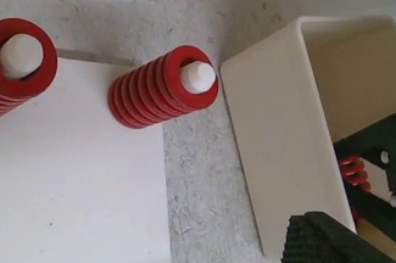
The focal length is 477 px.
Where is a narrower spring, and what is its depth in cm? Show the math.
Position in the image: (162, 87)
Opposite edges: (148, 63), (176, 117)
Span in the image = sqrt((176 - 148)^2 + (117 - 63)^2) = 61 px
True span: about 2.8 cm
Depth = focal length * true span / span in the image = 477 * 2.8 / 61 = 21.9 cm
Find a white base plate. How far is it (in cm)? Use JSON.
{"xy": [62, 225], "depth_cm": 21.6}
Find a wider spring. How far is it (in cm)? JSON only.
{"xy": [0, 71], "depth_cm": 16.4}
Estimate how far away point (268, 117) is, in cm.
28.3
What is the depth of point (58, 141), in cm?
22.6
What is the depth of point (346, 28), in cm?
31.3
